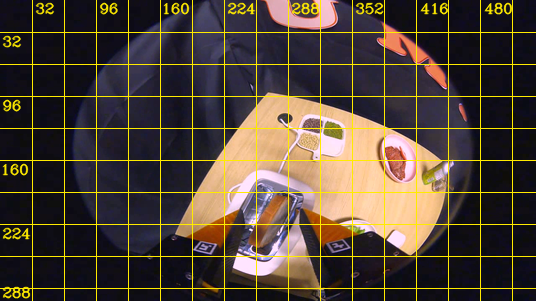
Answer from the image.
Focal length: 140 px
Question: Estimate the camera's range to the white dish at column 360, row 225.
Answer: That's 26.6 cm.

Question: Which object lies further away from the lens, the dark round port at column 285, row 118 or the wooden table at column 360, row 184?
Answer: The dark round port is the more distant one.

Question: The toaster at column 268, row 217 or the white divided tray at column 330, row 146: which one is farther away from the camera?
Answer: The white divided tray is further.

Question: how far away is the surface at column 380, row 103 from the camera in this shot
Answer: Roughly 40.8 cm.

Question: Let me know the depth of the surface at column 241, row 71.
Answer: Estimated at 63.1 cm.

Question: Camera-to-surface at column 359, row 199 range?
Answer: Maybe 32.1 cm.

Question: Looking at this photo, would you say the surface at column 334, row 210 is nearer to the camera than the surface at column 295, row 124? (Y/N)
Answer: Y

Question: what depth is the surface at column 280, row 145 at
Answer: Maybe 44.3 cm.

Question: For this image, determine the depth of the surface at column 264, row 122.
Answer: Somewhere near 50.0 cm.

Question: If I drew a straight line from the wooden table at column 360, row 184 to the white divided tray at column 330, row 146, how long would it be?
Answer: Looks like 16.5 cm.

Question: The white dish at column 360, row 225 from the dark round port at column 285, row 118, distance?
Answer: 48.6 cm or so.

